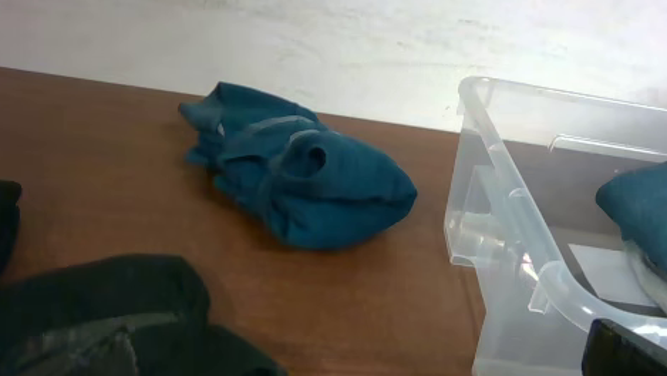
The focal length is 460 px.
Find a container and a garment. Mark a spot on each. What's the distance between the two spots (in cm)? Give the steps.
Container: pixel (551, 140), depth ≈ 41.3 cm
Garment: pixel (323, 187), depth ≈ 35.9 cm
Difference across the image ≈ 20.3 cm
Depth difference = 41.3 - 35.9 = 5.4 cm
Total distance = √(difference across the image² + depth difference²) = √(20.3² + 5.4²) = 21.0 cm
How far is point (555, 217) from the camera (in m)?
0.458
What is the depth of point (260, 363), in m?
0.243
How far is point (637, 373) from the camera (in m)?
0.076
